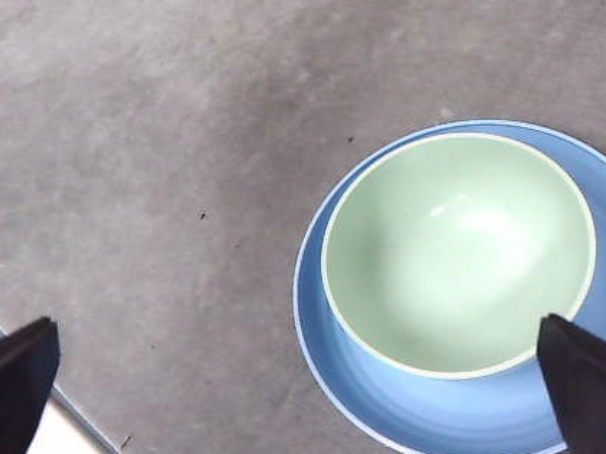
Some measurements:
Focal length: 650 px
[request] 30cm — is the spot at <201, 246> closer than that to the camera? Reply YES or NO.
[reply] NO
[request] Give the depth of the spot at <298, 435> relative to the camera. Use centimetres. Digits only.
[reply] 37.6
[request] Is it the spot at <488, 219> or the spot at <113, 122> that's closer to the camera?
[reply] spot at <488, 219>
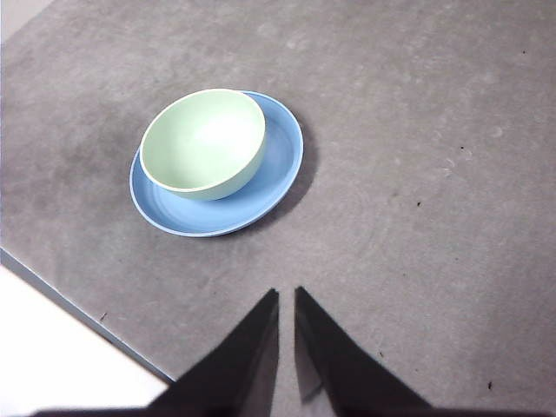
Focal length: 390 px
[request] 110cm — is the spot at <462, 20> closer than that to the camera? Reply YES or NO.
[reply] YES
[request] Give the depth of the spot at <182, 169> relative to the camera. Use centimetres. Digits only.
[reply] 44.0
[request] Is it the spot at <104, 149> or the spot at <218, 309> that's closer to the camera?
[reply] spot at <218, 309>
